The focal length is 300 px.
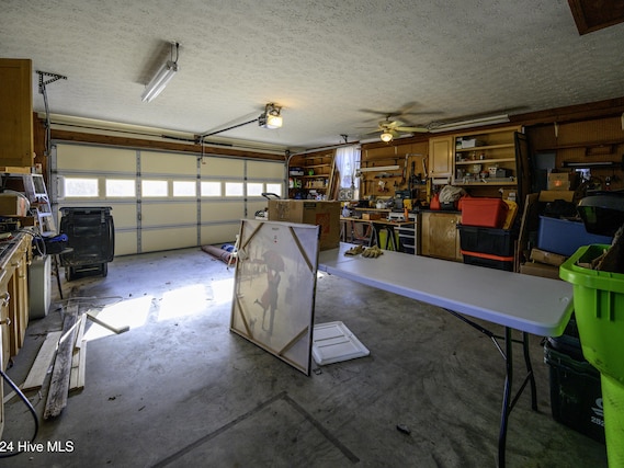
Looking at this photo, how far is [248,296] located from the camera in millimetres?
2908

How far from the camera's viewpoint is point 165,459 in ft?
5.20

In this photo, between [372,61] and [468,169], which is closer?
[372,61]

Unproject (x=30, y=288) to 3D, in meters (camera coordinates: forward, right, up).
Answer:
(3.35, -2.97, -0.58)

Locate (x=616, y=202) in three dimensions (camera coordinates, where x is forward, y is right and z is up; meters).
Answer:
(0.99, 1.03, 0.11)

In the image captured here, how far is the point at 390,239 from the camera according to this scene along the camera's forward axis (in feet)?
20.2

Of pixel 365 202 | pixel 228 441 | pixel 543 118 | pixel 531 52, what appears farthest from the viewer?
pixel 365 202

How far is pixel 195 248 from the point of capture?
306 inches

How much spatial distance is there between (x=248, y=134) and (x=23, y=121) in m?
4.94

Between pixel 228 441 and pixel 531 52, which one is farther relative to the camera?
pixel 531 52

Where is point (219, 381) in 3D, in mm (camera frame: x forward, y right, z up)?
(2248, -665, -1078)

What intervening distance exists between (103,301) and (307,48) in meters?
3.80

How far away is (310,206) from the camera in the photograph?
2.65 metres

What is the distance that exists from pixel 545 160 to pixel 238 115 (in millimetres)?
5437

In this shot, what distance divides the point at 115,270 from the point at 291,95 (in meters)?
4.30

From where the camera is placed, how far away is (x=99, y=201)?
256 inches

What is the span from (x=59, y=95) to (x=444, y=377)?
606cm

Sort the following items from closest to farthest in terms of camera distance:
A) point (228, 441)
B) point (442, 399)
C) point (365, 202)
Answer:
point (228, 441) → point (442, 399) → point (365, 202)

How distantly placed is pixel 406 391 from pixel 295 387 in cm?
78

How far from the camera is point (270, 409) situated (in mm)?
1944

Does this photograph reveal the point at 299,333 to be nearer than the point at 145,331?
Yes

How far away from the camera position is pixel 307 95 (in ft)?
14.3

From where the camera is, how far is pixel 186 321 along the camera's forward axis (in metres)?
3.35
